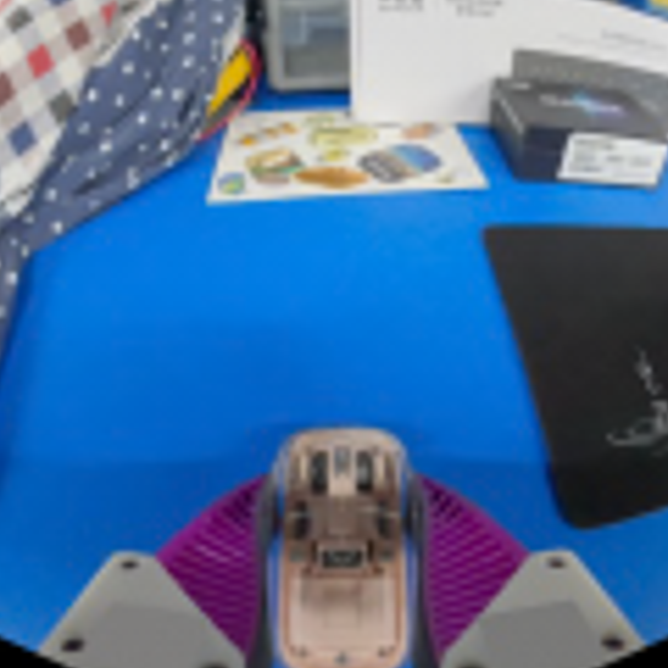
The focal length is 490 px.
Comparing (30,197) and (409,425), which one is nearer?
(409,425)

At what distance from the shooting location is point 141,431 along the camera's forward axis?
0.747 ft

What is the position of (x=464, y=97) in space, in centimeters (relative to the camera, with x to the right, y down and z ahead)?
(11.9, -21.1, 39.1)

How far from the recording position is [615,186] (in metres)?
0.35

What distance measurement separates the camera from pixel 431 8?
329mm

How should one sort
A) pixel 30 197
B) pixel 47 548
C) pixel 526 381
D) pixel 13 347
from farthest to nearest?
pixel 30 197
pixel 13 347
pixel 526 381
pixel 47 548

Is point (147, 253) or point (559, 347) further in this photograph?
point (147, 253)

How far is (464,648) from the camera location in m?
0.07

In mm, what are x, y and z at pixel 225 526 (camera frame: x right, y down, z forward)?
(-29, 52, 122)

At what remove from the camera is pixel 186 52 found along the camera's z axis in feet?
1.07

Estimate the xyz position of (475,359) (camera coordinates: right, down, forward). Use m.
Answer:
(0.075, 0.014, 0.251)

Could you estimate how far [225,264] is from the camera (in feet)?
1.00

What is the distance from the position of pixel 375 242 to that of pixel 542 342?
4.92 inches

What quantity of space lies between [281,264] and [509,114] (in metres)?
0.22

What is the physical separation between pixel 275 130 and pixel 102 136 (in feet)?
0.53

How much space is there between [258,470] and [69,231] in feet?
0.83

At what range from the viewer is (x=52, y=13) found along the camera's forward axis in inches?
9.63

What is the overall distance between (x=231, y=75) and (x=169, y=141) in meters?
0.10

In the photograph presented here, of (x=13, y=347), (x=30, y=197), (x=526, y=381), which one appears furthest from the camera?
(x=30, y=197)

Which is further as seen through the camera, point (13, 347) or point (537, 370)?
point (13, 347)

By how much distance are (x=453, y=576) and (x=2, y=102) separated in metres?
0.35

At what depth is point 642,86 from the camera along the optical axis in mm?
362

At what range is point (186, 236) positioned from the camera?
0.32m
